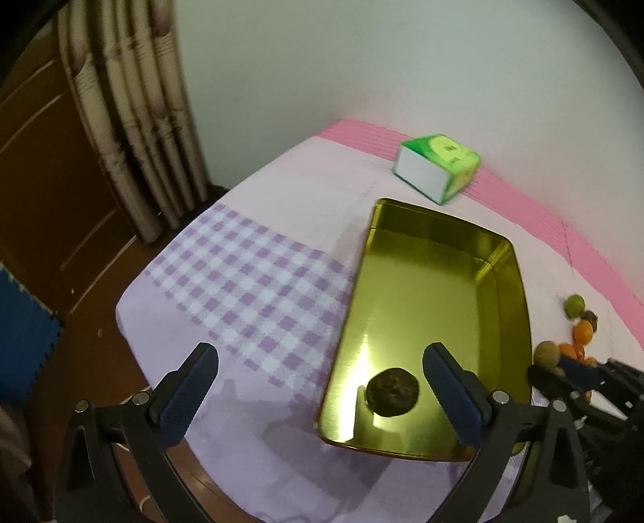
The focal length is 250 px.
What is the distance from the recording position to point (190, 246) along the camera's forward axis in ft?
0.895

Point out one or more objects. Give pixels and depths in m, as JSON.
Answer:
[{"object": "gold tin", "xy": [504, 257], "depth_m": 0.238}, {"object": "checked cloth", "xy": [250, 281], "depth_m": 0.248}]

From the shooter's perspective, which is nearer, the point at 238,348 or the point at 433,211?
the point at 238,348

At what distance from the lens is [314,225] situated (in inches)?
11.59

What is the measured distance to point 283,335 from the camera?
0.215 m

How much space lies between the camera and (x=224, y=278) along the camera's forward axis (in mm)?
249

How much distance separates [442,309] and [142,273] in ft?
1.141

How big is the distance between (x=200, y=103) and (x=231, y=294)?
2.870 ft

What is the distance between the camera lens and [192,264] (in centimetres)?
25.8

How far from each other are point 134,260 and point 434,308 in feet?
3.892

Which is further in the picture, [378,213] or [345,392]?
[378,213]

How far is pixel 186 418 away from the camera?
0.231 feet

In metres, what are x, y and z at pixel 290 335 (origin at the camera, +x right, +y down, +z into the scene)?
(-0.026, 0.055, 0.216)

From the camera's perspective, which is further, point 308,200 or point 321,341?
point 308,200

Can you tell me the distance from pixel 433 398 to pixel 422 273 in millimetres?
134

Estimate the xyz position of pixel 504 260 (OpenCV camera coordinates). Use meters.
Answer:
(0.221, -0.016, 0.237)

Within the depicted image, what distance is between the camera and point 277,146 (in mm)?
697

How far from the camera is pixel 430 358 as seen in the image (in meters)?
0.099
